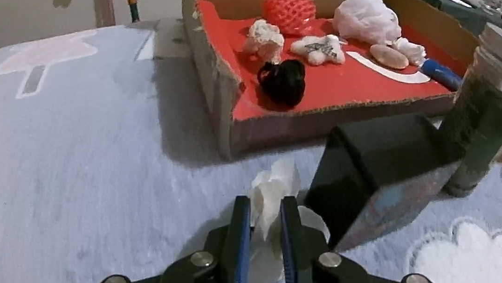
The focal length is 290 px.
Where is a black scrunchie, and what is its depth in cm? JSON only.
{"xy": [283, 84], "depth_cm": 21.6}
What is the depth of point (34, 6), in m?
0.840
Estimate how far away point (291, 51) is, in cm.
31.6
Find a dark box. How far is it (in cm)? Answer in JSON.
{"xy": [385, 168], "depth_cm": 11.5}
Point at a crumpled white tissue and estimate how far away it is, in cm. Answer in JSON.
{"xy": [271, 199], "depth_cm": 11.9}
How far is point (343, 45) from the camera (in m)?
0.358
